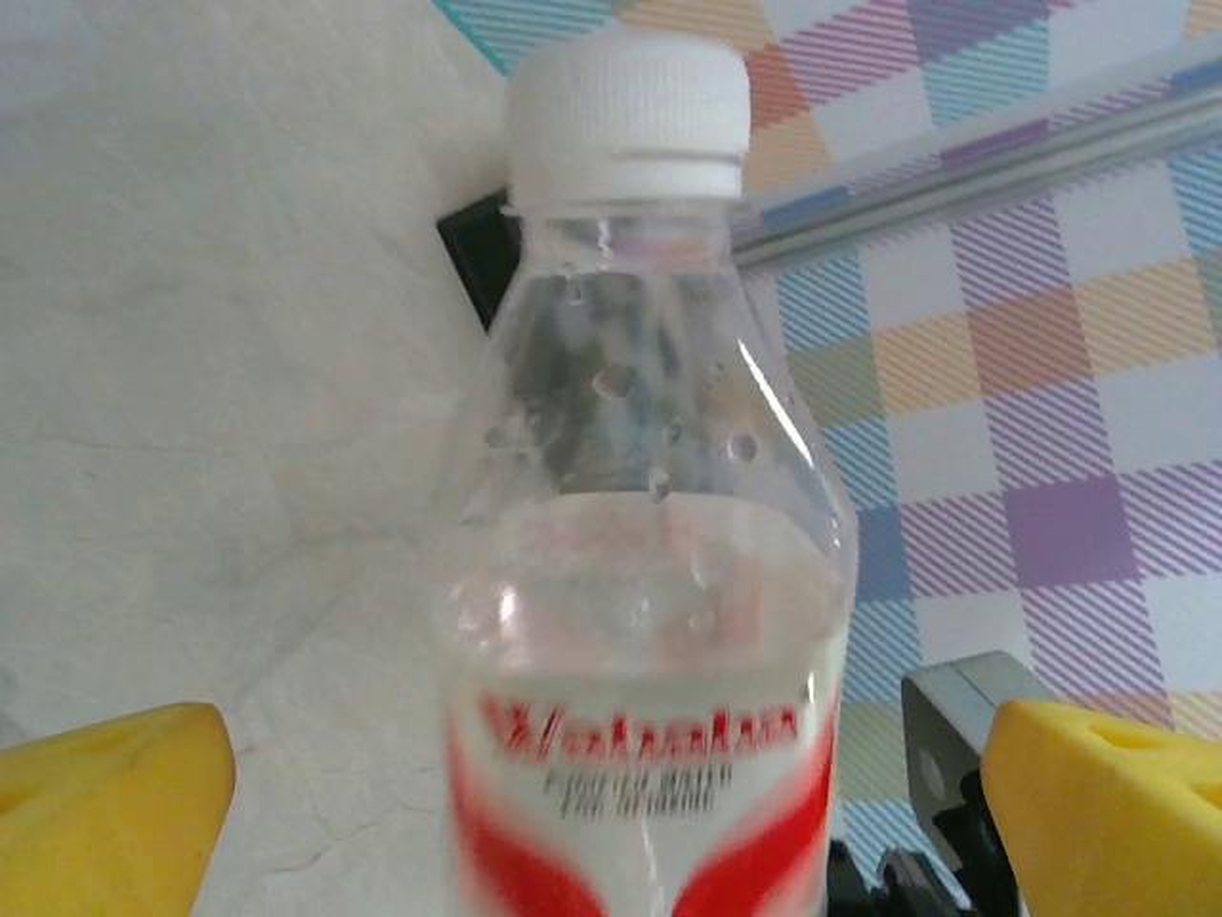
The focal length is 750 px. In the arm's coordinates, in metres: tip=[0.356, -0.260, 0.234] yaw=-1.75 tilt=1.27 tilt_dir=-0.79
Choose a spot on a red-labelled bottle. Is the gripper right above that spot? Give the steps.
Red-labelled bottle: at (650, 574)
Going straight down, the gripper lands at: (606, 744)
Gap right in the image ≈ -0.013 m (measured parallel to the ground, though from here the point appears right of the landing spot)
Gap up in the image ≈ 0.017 m
Image right, in the arm's axes = (cos(yaw), sin(yaw)) = (cos(-1.75), sin(-1.75)) = (-0.178, -0.984)
Image up, in the arm's axes = (-sin(yaw), cos(yaw)) = (0.984, -0.178)
Move = gap right × image right + gap up × image up = -0.013 × (-0.178, -0.984) + 0.017 × (0.984, -0.178) = (0.019, 0.010) m
Goal = tip + move = (0.356, -0.260) + (0.019, 0.010) = (0.375, -0.250) m
Distance to move = √(0.019² + 0.010²) = 0.021 m
Lined up (within 0.02 m)? 0.021 ≥ 0.02, so no
